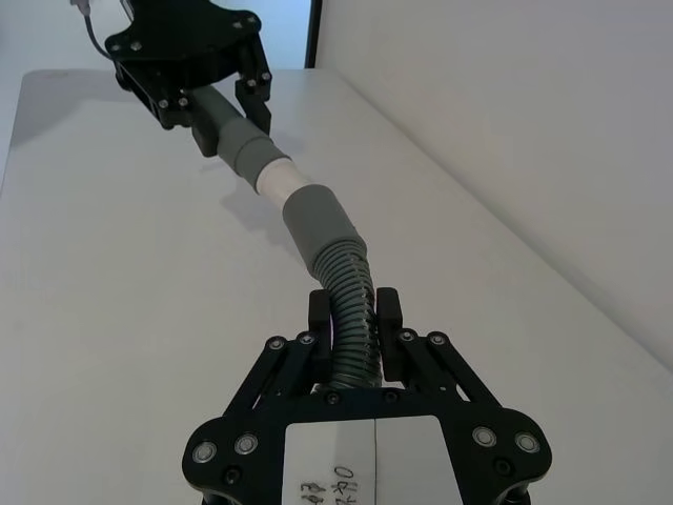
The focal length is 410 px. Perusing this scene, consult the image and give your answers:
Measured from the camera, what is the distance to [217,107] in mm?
240

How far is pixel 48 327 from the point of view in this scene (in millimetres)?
302

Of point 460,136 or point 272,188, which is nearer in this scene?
point 272,188

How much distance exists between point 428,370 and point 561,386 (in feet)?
0.689

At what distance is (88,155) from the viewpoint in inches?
18.62

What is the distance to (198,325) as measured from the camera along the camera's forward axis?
0.311 metres

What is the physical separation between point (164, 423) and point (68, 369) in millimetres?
82

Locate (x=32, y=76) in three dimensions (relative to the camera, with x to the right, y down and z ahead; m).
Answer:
(-0.462, -0.266, 0.616)

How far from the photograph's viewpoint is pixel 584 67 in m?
0.357

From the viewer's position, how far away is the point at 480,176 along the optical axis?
1.672ft

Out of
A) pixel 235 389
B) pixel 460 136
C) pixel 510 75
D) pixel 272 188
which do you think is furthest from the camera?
pixel 460 136

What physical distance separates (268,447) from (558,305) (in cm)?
32.5

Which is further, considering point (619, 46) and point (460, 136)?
point (460, 136)

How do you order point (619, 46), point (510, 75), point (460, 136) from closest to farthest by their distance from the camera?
point (619, 46), point (510, 75), point (460, 136)

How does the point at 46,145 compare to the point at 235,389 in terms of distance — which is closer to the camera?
the point at 235,389

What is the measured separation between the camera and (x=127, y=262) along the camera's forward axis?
1.161 ft

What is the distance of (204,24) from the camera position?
0.790 ft

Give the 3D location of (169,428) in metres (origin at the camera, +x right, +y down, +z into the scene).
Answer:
(-0.104, 0.109, 0.254)

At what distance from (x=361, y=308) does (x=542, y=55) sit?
365 millimetres

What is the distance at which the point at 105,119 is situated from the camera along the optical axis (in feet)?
1.760

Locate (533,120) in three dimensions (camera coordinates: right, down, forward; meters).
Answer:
(0.199, -0.135, 0.419)

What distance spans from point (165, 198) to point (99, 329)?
16.4 cm

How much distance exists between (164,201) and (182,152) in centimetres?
9.8
